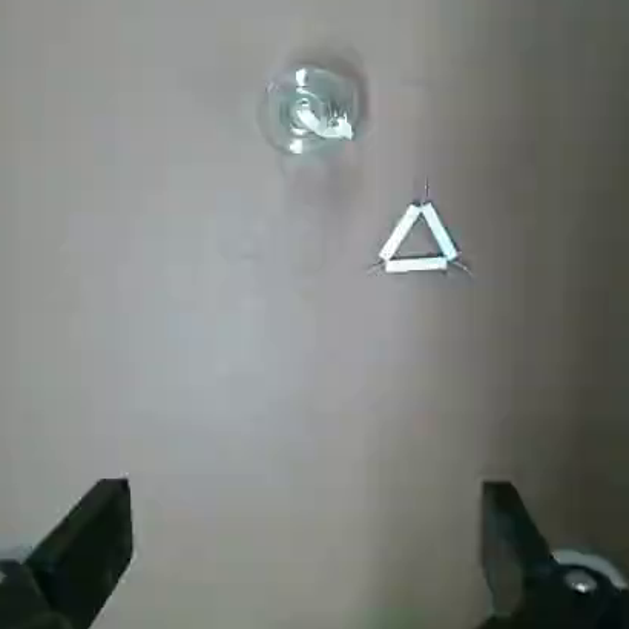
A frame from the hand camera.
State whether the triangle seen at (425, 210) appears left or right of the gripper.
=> right
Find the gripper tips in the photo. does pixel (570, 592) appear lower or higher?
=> lower
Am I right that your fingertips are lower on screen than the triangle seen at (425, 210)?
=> yes
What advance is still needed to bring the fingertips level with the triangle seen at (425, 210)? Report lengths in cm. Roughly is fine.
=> 40 cm
